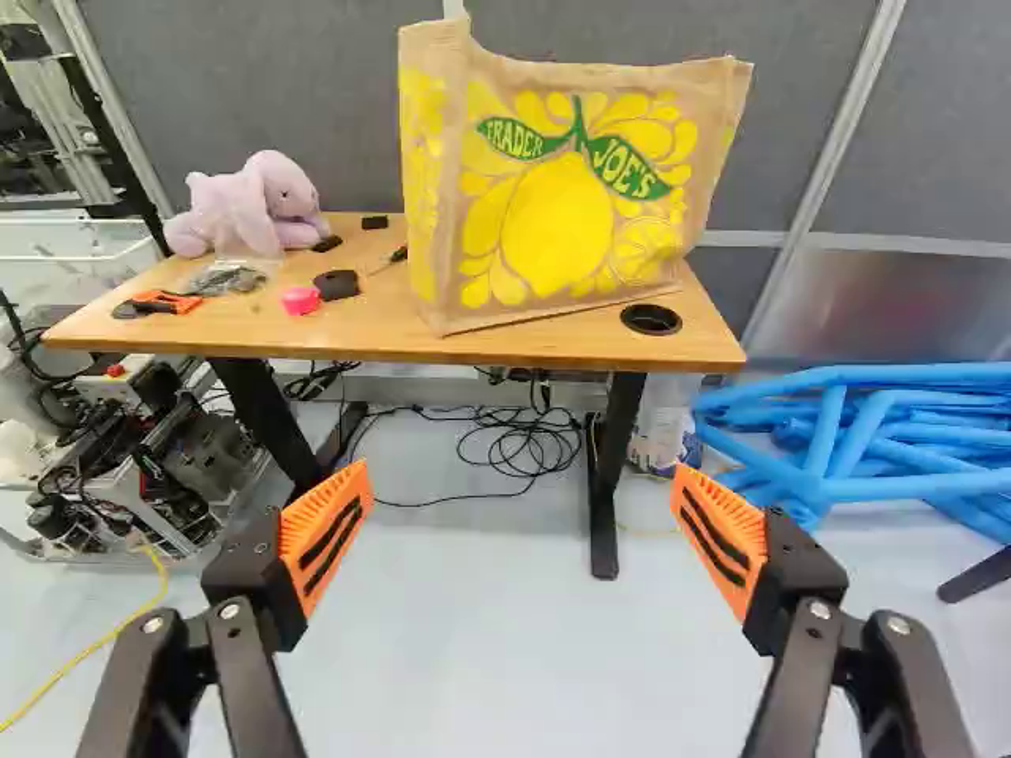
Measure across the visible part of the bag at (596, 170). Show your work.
True size: about 45.1 cm
Opposite edges: (403, 177), (720, 167)
Size in the image = sqrt((720 - 403)^2 + (177 - 167)^2) = 317 px
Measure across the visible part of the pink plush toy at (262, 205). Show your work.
True size: about 29.2 cm
Opposite edges: (167, 235), (315, 189)
Size in the image = sqrt((315 - 167)^2 + (235 - 189)^2) = 155 px
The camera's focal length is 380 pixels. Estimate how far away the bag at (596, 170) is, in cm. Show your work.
Distance from the camera = focal length * true size / size in the image = 380 * 45.1 / 317 = 54.1 cm
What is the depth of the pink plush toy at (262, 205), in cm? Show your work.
Distance from the camera = focal length * true size / size in the image = 380 * 29.2 / 155 = 71.6 cm
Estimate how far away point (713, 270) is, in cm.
113.3
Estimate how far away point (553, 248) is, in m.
0.56
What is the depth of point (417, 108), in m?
0.45
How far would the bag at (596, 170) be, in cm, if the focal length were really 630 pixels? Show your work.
Distance from the camera = focal length * true size / size in the image = 630 * 45.1 / 317 = 89.6 cm
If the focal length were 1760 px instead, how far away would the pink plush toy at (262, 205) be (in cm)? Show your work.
Distance from the camera = focal length * true size / size in the image = 1760 * 29.2 / 155 = 331.6 cm
